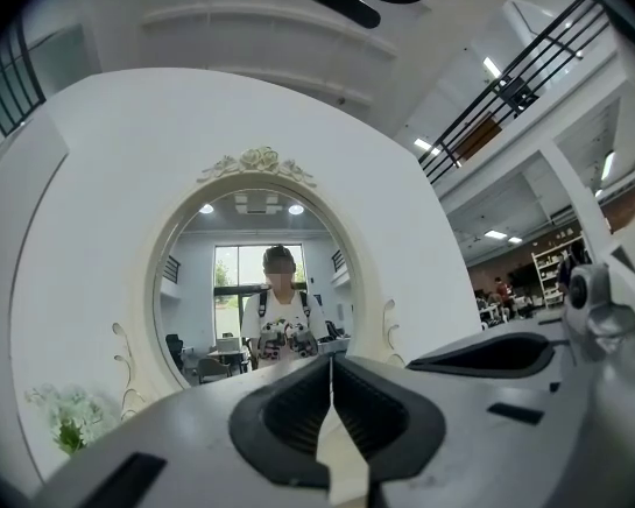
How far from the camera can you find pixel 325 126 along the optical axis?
68.5 cm

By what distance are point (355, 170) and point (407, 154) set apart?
2.046 ft

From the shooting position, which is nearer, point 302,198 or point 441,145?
point 302,198

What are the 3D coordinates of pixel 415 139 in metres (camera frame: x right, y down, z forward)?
(2.418, -2.974, 3.658)

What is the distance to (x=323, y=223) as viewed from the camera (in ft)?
1.541

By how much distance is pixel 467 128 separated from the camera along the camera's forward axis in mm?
2044

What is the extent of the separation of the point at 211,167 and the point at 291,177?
0.678 ft

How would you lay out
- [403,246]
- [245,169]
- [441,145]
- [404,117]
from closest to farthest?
[245,169] < [403,246] < [441,145] < [404,117]

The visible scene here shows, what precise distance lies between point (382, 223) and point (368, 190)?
0.437 feet

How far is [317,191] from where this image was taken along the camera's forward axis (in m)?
0.452

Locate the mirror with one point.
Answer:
[262,295]

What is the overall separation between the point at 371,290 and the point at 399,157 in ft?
2.739

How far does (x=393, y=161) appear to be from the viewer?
78.7 centimetres

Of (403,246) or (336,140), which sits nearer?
(403,246)

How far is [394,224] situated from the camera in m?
0.553

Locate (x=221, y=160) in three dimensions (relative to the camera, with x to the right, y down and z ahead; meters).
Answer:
(-0.246, -0.243, 0.399)

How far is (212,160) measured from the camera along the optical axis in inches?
15.55

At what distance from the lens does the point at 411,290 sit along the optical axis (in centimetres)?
46.4
